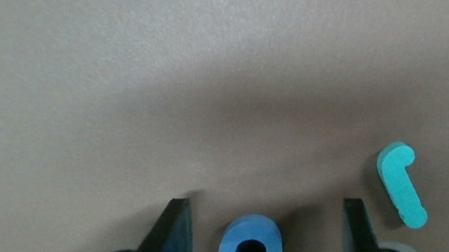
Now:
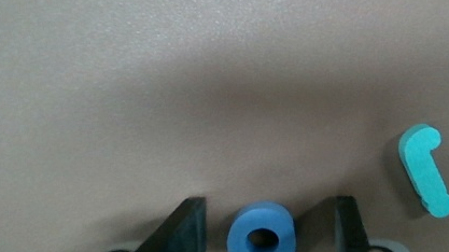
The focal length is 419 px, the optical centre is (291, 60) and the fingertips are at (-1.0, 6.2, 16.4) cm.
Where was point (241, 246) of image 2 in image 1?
out of view
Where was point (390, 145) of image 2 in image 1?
[369, 162]
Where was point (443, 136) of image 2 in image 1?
[417, 153]
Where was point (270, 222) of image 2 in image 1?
[259, 233]
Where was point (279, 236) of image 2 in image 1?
[267, 247]
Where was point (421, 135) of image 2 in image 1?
[397, 152]
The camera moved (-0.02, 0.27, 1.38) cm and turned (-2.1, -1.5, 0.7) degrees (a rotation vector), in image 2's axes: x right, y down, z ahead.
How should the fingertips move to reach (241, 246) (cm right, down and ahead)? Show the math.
In image 1: out of view, so can't triangulate
Depth ~ 14.6 cm
Right of the camera = (x - centre x) * depth / focal length = (241 - 291) * 14.6 / 419 = -1.7 cm
Down from the camera = (y - centre y) * depth / focal length = (246 - 60) * 14.6 / 419 = 6.5 cm
From the fingertips = (right, down, depth) - fingertips = (-1.7, 6.5, 14.6) - (-1.0, 6.2, 16.4) = (-0.7, 0.3, -1.8) cm
Would closing now pinch that exact spot? yes
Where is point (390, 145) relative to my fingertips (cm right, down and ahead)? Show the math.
In image 1: (369, 162)
Lens distortion: small
Corrected for the turn = (369, 162) rotated by (2.1, 1.5, -0.7) degrees = (381, 145)
Disparity in x = 381 - 390 = -9 px, too small to triangulate
Depth ~ 15.4 cm
Right of the camera = (x - centre x) * depth / focal length = (390 - 291) * 15.4 / 419 = 3.6 cm
Down from the camera = (y - centre y) * depth / focal length = (145 - 60) * 15.4 / 419 = 3.1 cm
From the fingertips = (right, down, depth) - fingertips = (3.6, 3.1, 15.4) - (-1.0, 6.2, 16.4) = (4.6, -3.1, -1.0) cm
Would closing now pinch that exact spot? no
